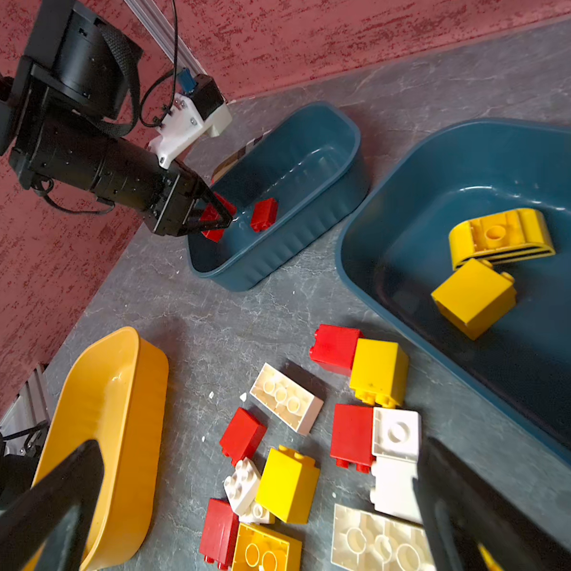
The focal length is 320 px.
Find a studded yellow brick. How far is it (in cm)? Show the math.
Position in the image: (289, 480)
Edges: (261, 478), (314, 492)
Size in the image = sqrt((314 - 261)^2 + (492 - 478)^2) = 55 px
Actual size: about 4.3 cm
Distance from the camera = focal length * actual size / size in the image = 320 * 4.3 / 55 = 25.0 cm
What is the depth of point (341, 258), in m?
0.27
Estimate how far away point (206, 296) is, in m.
0.47
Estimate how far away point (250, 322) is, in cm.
39.0
